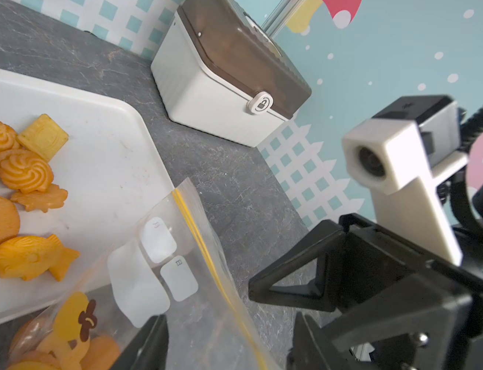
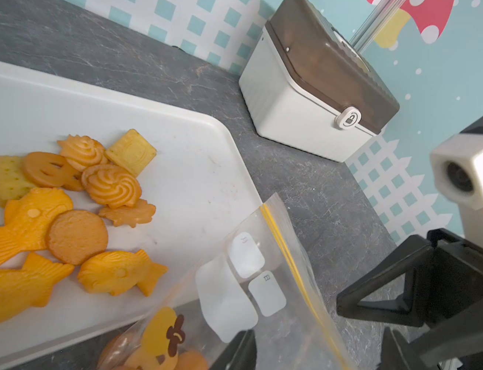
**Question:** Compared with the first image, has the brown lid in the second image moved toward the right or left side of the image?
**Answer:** right

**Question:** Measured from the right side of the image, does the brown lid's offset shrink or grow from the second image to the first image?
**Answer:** grow

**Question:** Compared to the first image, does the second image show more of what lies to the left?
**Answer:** yes

